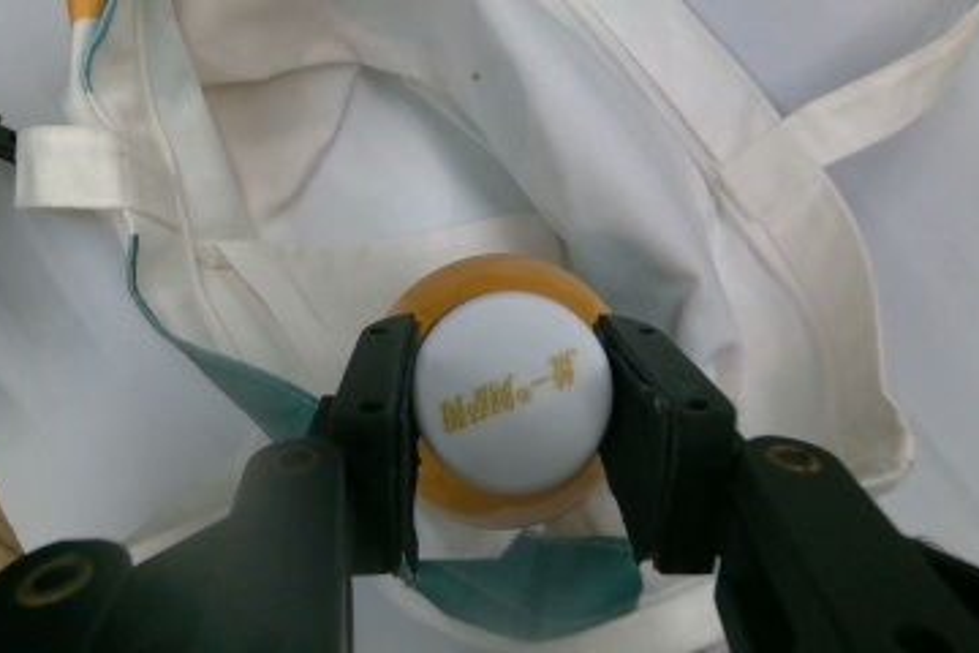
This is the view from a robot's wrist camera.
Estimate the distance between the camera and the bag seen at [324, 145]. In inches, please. Close to 10.3 inches.
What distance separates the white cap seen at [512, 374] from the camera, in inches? Around 3.5 inches.
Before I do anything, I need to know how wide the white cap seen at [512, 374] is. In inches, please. It's about 1.2 inches across.
